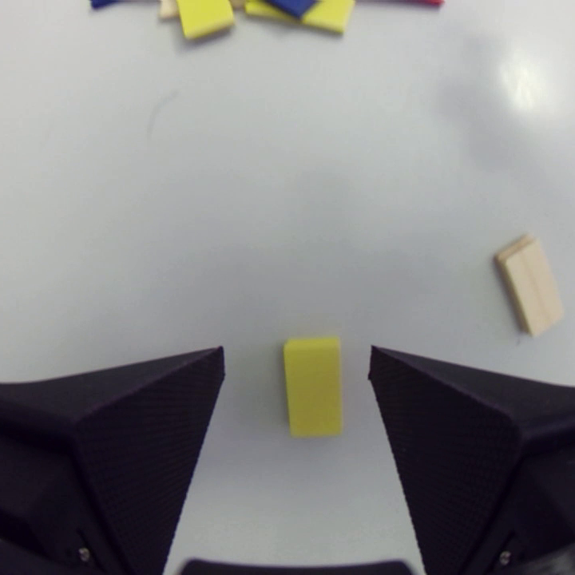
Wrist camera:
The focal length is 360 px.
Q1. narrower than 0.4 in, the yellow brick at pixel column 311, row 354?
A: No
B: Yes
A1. A

